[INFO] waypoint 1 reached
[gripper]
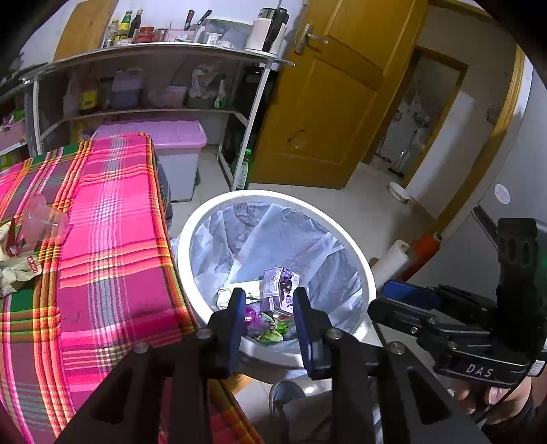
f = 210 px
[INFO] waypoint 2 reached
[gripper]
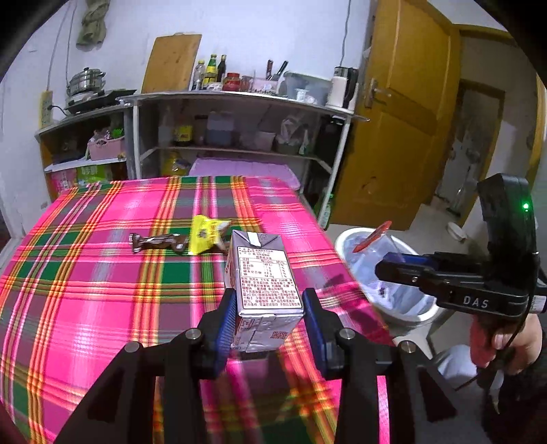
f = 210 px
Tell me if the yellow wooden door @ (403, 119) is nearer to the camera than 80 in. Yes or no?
yes
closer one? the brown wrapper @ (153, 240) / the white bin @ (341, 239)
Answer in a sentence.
Comparing the brown wrapper @ (153, 240) and the white bin @ (341, 239), the smaller distance from the camera belongs to the brown wrapper.
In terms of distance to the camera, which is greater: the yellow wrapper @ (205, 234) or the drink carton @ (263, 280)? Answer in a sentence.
Checking the yellow wrapper @ (205, 234) against the drink carton @ (263, 280), the farther from the camera turns out to be the yellow wrapper.
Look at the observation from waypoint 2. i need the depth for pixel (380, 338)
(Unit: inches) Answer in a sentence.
From the lens, pixel (380, 338) is about 7.7 in away.
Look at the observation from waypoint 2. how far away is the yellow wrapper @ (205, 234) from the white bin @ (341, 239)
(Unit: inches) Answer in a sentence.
distance from the white bin @ (341, 239) to the yellow wrapper @ (205, 234) is roughly 9.9 in
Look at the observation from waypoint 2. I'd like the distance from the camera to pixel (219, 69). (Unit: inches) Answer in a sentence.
Relative to the camera, pixel (219, 69) sits at a depth of 35.8 in.
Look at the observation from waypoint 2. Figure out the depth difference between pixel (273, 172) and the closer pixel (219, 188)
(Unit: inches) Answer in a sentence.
The depth of pixel (273, 172) exceeds that of pixel (219, 188) by 25.9 in.
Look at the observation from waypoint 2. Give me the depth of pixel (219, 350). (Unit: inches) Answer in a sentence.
Along the camera's viewing axis, pixel (219, 350) is 2.8 in out.
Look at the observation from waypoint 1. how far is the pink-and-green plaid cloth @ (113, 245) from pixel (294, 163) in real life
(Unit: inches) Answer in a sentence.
distance from pixel (294, 163) to the pink-and-green plaid cloth @ (113, 245) is roughly 47.7 in
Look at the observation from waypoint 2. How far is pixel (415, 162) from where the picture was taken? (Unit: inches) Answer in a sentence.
Pixel (415, 162) lies at roughly 45.5 in from the camera.
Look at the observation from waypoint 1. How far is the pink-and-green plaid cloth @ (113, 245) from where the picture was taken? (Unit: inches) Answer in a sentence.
The camera's distance to the pink-and-green plaid cloth @ (113, 245) comes out to 5.6 in.
